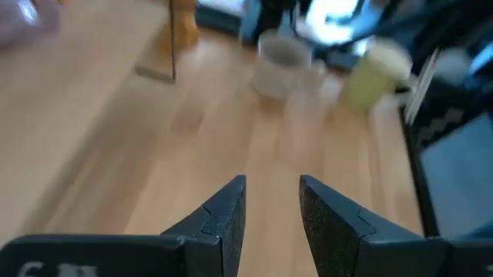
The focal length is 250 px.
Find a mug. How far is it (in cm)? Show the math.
Location: (286, 73)
Edges: (284, 98), (295, 38)
Apparent size = sqrt((295 - 284)^2 + (98 - 38)^2) = 61 px
True size: about 11.9 cm
Distance from the camera = focal length * true size / apparent size = 250 * 11.9 / 61 = 48.8 cm
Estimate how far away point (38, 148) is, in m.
0.227
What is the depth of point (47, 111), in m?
0.246
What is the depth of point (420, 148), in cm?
54.5
